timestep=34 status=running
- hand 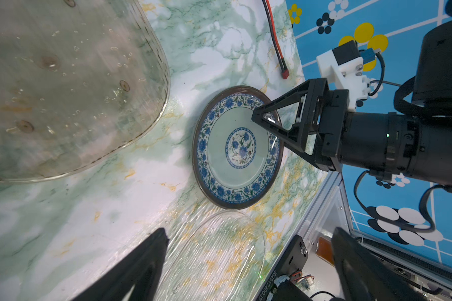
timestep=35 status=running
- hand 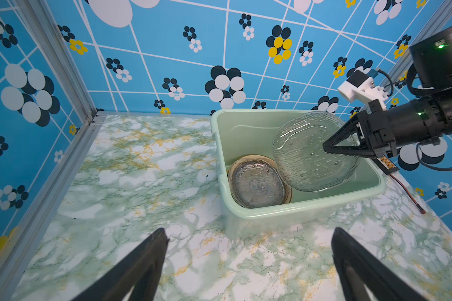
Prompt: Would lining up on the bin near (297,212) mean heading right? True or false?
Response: true

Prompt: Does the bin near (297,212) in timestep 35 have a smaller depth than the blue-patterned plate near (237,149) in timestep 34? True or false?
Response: false

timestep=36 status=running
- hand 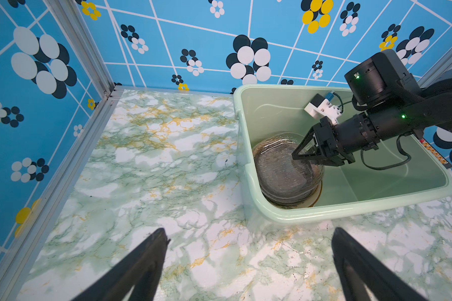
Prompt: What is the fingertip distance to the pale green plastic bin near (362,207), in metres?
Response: 0.207 meters

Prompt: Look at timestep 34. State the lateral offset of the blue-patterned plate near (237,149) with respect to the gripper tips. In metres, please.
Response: left 0.013 meters

